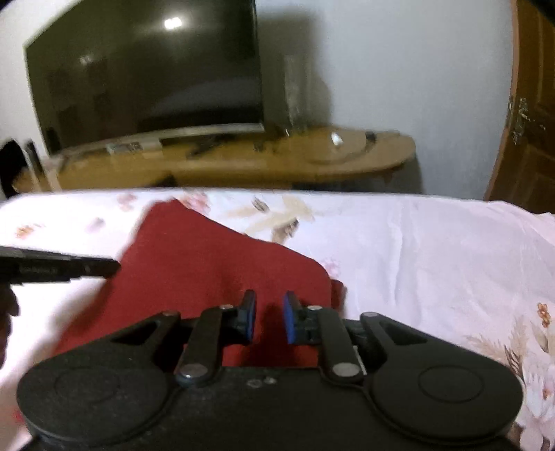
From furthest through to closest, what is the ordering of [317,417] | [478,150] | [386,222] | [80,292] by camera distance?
[478,150] → [386,222] → [80,292] → [317,417]

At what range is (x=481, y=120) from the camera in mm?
742

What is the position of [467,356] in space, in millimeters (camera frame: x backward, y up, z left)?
(-53, -34, -55)

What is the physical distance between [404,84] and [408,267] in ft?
2.93

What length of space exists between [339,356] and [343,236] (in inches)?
9.55

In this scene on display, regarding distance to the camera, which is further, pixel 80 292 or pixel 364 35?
pixel 364 35

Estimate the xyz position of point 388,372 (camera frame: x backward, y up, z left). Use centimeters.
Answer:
(-5.4, -3.4, -2.9)

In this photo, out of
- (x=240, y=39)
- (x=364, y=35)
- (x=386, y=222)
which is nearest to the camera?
(x=386, y=222)

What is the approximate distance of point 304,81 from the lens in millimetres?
771

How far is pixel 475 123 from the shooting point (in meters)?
0.76

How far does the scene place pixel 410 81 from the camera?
2.488ft

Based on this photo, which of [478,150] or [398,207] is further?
[478,150]

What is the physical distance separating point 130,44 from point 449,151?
132.5 cm

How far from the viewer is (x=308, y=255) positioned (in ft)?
0.91

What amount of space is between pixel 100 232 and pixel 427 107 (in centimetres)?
112.6

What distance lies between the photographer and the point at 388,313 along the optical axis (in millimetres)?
213

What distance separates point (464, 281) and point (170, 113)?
0.92 metres

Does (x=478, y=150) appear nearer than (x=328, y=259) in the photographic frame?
No

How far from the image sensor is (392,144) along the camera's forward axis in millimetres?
788

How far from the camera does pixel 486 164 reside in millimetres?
849

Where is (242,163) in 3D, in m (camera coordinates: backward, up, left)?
(-0.685, 0.207, 0.092)

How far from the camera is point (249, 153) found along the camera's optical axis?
2.410 ft

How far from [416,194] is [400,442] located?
3.990ft
